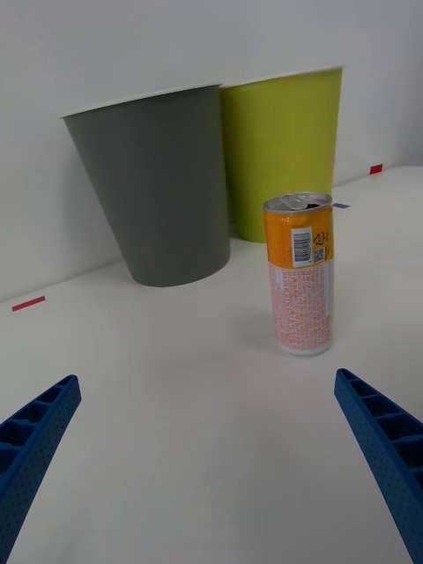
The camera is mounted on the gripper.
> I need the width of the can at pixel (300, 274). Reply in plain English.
A gripper closing on the can at pixel (300, 274) needs an opening of about 5.1 cm.
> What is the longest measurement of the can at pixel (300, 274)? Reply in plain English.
At its longest, the can at pixel (300, 274) measures roughly 13.5 cm.
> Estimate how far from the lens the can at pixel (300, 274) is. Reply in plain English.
The camera is separated from the can at pixel (300, 274) by 26.5 cm.
